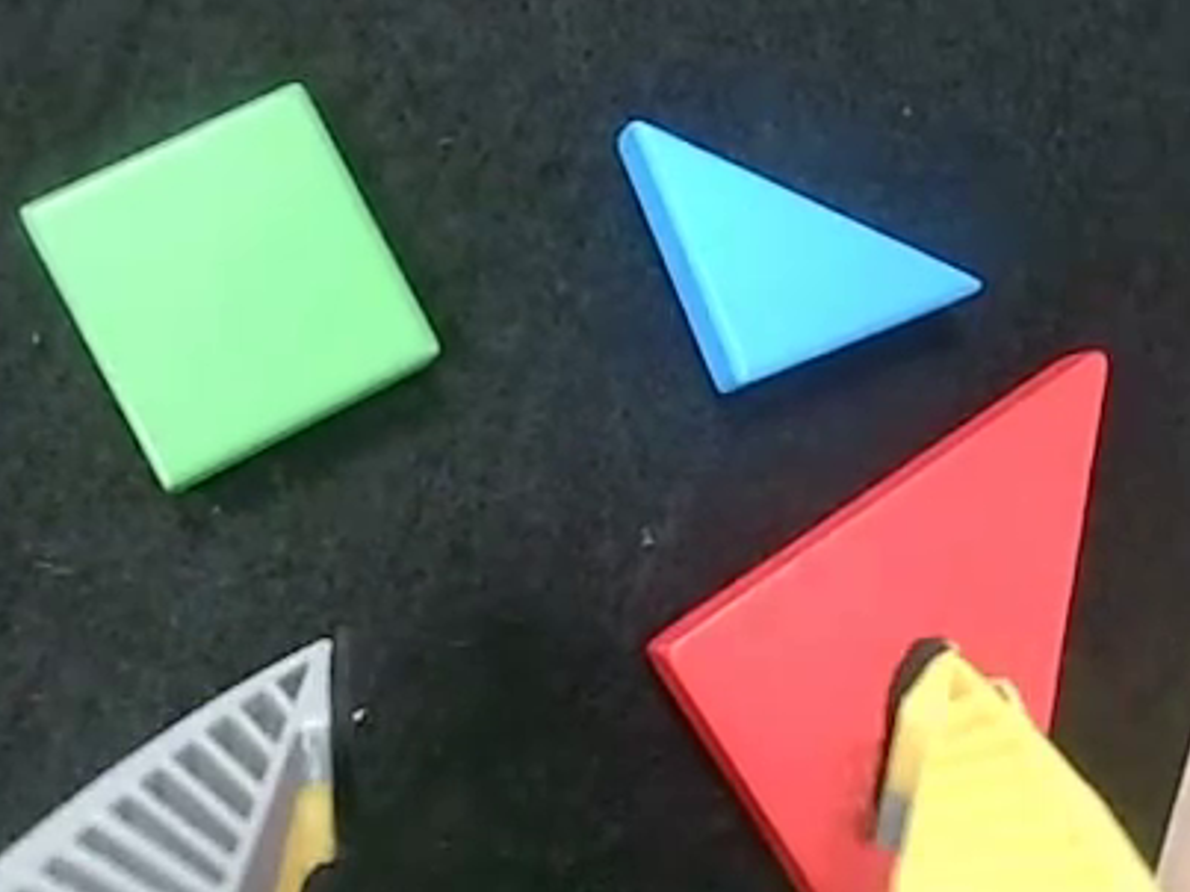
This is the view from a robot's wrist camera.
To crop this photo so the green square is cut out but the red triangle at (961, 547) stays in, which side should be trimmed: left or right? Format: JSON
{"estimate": "left"}
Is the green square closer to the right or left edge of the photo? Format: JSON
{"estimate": "left"}
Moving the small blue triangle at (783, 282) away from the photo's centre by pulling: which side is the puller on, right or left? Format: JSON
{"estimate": "right"}
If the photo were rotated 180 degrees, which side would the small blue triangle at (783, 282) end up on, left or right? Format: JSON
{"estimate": "left"}
